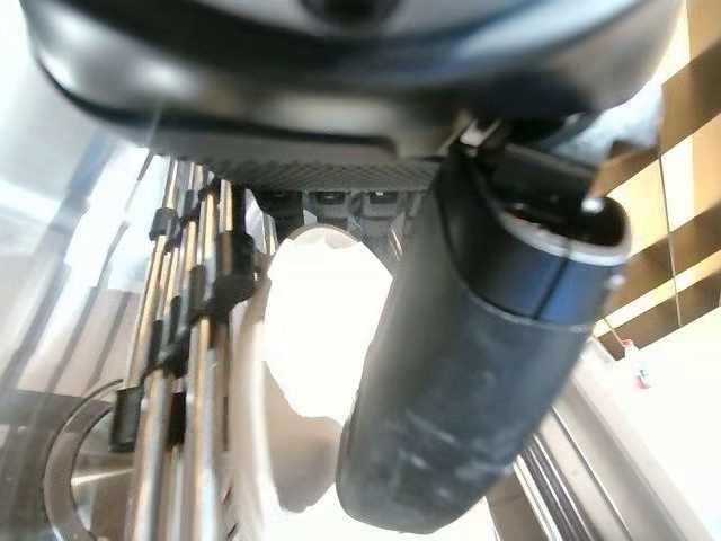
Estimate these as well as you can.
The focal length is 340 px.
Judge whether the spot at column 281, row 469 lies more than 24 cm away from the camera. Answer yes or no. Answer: No
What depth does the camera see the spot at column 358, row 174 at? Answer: Around 7.2 cm
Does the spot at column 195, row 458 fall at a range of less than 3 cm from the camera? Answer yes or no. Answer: No
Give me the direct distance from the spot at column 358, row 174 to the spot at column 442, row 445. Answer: Around 5.6 cm
